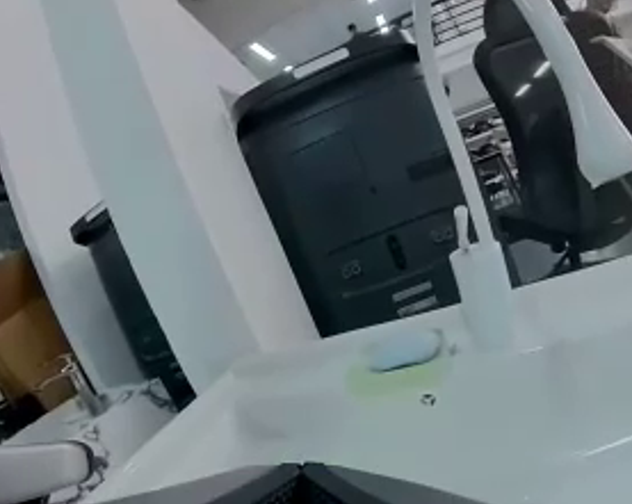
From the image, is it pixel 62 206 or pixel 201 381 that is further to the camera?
pixel 62 206

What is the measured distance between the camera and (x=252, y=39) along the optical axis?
5.141 metres

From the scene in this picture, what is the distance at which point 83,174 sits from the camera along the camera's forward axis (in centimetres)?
141.5

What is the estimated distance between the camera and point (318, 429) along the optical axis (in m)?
0.413

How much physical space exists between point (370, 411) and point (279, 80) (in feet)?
2.249

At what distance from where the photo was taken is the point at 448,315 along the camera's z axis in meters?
0.429

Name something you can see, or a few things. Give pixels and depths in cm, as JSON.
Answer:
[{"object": "soap dish", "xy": [402, 350], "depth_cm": 39.9}]

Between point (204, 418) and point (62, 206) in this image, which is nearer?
point (204, 418)

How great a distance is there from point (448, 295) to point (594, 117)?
2.312 feet

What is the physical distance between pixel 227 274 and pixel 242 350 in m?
0.139

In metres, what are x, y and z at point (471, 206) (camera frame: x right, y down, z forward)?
(0.155, -0.048, 0.334)

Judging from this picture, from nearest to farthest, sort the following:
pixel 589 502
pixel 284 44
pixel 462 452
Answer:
1. pixel 589 502
2. pixel 462 452
3. pixel 284 44

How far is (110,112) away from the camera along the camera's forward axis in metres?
0.585

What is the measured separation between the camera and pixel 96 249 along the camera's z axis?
111.0 cm

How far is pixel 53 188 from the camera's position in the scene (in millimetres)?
1277

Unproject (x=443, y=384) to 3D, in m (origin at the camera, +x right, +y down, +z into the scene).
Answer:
(0.144, 0.145, 0.353)

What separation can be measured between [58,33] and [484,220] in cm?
89.2

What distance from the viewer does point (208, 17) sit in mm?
5068
